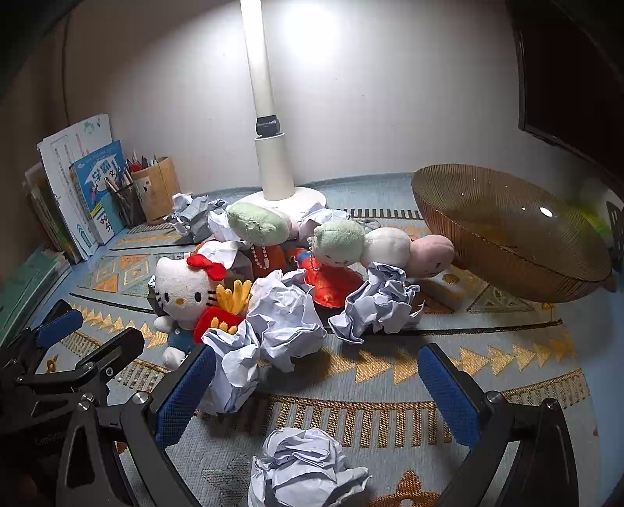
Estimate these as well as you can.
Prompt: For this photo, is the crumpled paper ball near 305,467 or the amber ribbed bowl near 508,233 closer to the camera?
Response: crumpled paper ball

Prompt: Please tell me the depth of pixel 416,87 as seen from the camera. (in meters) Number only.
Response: 0.291

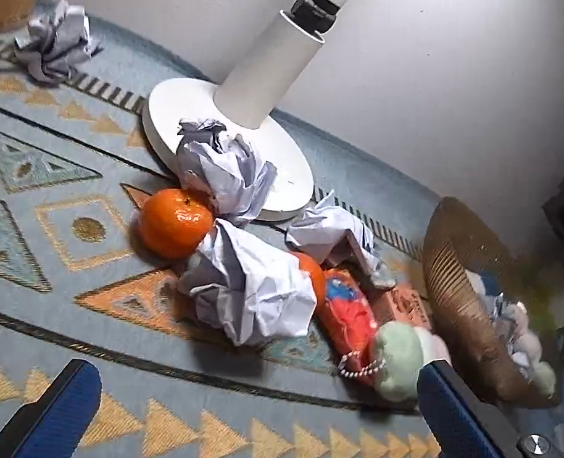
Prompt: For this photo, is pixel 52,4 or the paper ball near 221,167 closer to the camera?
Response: paper ball near 221,167

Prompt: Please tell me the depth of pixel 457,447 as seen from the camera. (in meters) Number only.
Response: 0.078

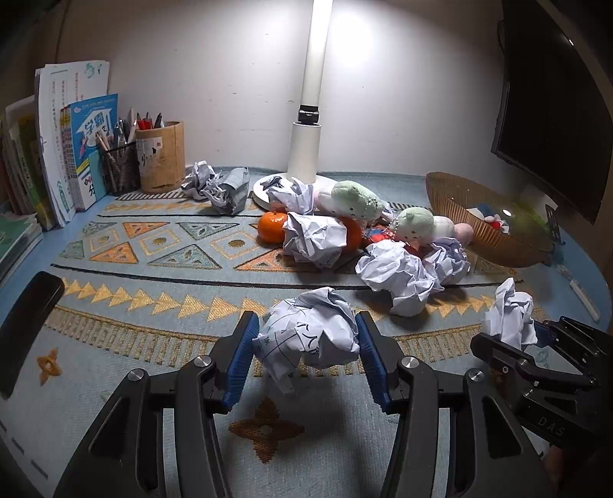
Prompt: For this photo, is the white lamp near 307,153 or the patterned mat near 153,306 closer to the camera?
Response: patterned mat

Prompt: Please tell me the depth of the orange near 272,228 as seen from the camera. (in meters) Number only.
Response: 0.250

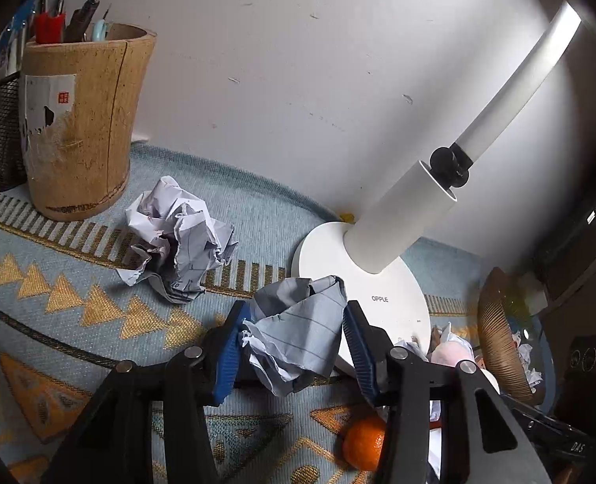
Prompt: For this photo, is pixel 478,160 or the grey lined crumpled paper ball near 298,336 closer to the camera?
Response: grey lined crumpled paper ball near 298,336

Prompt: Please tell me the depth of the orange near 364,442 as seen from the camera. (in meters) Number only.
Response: 0.099

